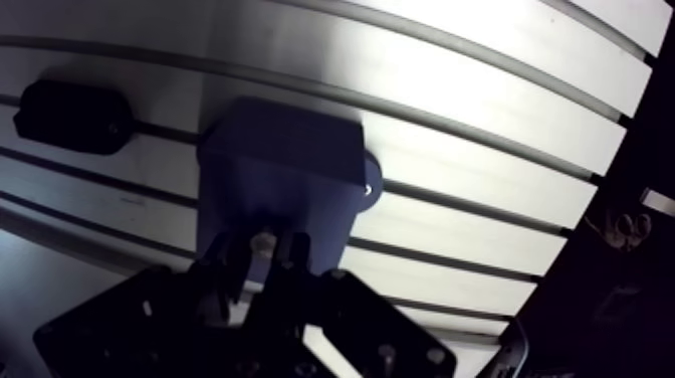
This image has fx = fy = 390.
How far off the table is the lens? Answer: The camera is 0.220 m above the table.
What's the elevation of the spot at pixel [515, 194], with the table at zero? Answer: Relative to the table, the height of the spot at pixel [515, 194] is 0.000 m.
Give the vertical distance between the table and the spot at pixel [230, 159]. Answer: The spot at pixel [230, 159] is 0.073 m above the table.
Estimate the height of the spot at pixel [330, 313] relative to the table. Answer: Relative to the table, the height of the spot at pixel [330, 313] is 0.130 m.
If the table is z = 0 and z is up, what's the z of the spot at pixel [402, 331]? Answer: Measured up from the table, the spot at pixel [402, 331] is at 0.151 m.
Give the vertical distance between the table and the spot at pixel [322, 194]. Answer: Relative to the table, the height of the spot at pixel [322, 194] is 0.072 m.
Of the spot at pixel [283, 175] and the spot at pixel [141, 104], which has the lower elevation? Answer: The one that's lower is the spot at pixel [141, 104].
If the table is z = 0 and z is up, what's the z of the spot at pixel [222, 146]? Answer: Relative to the table, the height of the spot at pixel [222, 146] is 0.068 m.
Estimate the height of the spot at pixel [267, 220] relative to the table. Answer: Relative to the table, the height of the spot at pixel [267, 220] is 0.073 m.
